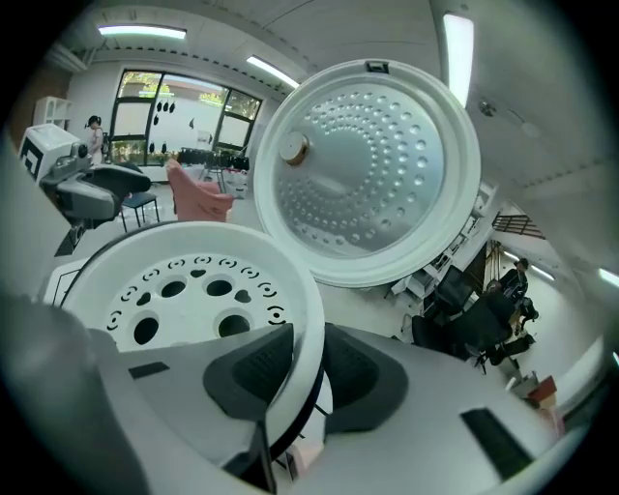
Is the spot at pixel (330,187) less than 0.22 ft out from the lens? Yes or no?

no

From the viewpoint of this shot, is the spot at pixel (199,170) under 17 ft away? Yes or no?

yes

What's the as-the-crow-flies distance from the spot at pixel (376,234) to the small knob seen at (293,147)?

about 0.5 ft

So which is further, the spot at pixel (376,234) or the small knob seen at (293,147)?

the small knob seen at (293,147)

